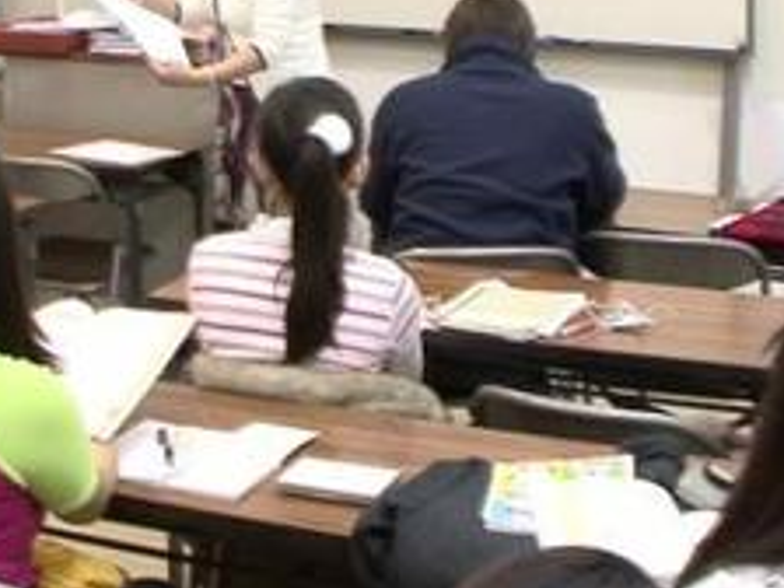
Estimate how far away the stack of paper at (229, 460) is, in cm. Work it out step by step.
Edge pixels: (118, 437), (312, 442)
True size ≈ 27.3 cm
Size in pixels = √((312 - 118)² + (442 - 437)²) = 194 px
Focal length ≈ 1990 px
Depth = focal length × true size / size in pixels = 1990 × 27.3 / 194 = 280.0 cm
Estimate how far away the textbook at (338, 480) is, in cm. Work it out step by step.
Edge pixels: (280, 472), (388, 488)
True size ≈ 14.8 cm
Size in pixels = √((388 - 280)² + (488 - 472)²) = 109 px
Depth = focal length × true size / size in pixels = 1990 × 14.8 / 109 = 270.2 cm
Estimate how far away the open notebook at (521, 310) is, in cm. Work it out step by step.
Edge pixels: (431, 321), (591, 302)
True size ≈ 29.0 cm
Size in pixels = √((591 - 431)² + (321 - 302)²) = 161 px
Depth = focal length × true size / size in pixels = 1990 × 29.0 / 161 = 358.4 cm
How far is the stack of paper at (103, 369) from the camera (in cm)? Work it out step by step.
Edge pixels: (35, 320), (193, 320)
True size ≈ 23.3 cm
Size in pixels = 193 - 35 = 158 px
Depth = focal length × true size / size in pixels = 1990 × 23.3 / 158 = 293.5 cm
